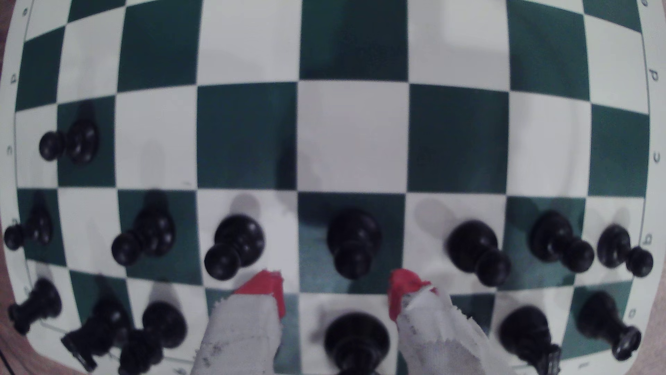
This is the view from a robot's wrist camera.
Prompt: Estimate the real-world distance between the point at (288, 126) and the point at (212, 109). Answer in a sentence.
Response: I get 2.8cm.

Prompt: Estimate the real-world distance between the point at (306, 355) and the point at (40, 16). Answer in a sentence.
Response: I get 20.1cm.

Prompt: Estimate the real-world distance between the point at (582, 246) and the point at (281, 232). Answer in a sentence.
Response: I get 10.2cm.

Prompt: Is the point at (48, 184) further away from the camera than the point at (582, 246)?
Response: Yes.

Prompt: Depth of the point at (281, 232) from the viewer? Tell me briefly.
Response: Looks like 14.6cm.

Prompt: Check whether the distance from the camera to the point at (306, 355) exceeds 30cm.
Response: No.

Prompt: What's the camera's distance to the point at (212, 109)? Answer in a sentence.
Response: Its depth is about 13.8cm.

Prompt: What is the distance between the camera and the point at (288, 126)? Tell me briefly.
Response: About 13.9cm from the camera.

